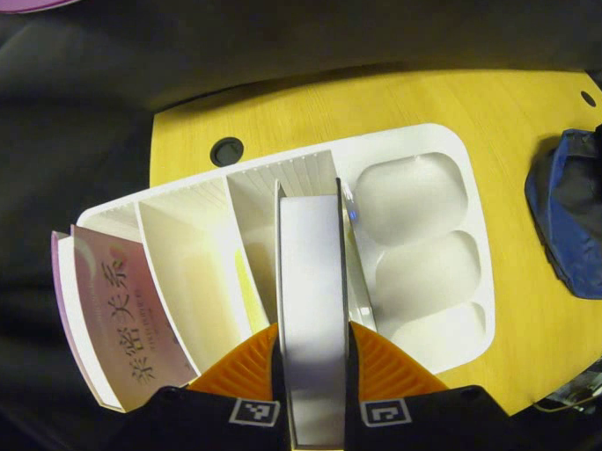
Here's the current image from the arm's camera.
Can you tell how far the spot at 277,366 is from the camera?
Approximately 10.7 cm.
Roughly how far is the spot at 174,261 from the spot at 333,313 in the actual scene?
Approximately 19.1 cm.
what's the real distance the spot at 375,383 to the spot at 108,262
Approximately 20.7 cm.
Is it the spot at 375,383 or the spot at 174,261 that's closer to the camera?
The spot at 375,383.
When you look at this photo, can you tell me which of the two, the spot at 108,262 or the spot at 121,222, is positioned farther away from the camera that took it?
The spot at 121,222.
